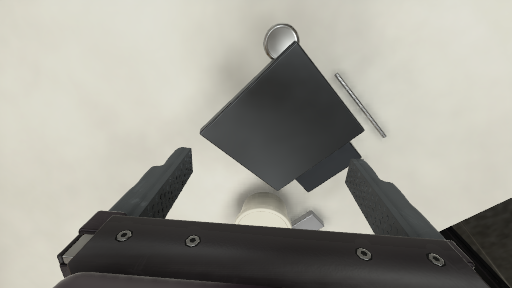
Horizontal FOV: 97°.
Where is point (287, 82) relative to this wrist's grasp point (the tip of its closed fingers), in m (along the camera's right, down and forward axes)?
(0.018, -0.069, 0.033)

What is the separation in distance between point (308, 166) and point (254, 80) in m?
0.117

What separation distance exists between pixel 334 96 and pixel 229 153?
0.116m

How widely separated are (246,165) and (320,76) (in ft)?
0.381

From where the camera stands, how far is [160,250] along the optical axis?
64mm

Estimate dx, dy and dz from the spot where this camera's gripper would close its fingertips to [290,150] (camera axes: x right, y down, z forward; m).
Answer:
(0.027, -0.008, 0.076)

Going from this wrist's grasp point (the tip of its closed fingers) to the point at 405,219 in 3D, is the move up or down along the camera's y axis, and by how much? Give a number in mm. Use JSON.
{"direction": "down", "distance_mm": 18}

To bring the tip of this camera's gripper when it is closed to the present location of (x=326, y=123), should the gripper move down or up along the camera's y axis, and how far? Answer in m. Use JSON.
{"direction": "up", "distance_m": 0.036}

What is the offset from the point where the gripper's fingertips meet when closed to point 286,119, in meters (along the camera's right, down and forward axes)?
(0.020, -0.039, 0.054)

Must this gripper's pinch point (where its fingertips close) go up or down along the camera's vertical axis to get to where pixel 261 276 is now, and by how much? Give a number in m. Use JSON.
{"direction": "down", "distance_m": 0.019}

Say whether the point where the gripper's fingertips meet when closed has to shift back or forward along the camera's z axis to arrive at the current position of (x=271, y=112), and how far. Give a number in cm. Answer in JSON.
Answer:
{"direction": "forward", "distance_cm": 4.8}

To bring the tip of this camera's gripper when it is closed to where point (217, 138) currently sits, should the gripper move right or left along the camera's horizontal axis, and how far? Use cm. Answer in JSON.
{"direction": "left", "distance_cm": 4.7}

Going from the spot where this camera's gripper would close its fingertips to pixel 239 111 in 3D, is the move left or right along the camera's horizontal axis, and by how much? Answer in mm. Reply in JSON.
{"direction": "left", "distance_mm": 25}

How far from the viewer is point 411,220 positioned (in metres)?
0.099

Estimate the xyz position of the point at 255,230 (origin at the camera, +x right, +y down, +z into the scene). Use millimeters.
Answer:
(0, 28, 73)

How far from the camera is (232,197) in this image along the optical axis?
407 mm

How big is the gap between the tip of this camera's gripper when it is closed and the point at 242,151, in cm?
7.5

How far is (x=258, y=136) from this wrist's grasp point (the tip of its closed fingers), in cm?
6.7

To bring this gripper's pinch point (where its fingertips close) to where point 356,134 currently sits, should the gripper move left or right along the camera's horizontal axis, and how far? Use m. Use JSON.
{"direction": "right", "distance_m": 0.095}

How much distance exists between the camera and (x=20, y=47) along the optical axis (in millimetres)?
331
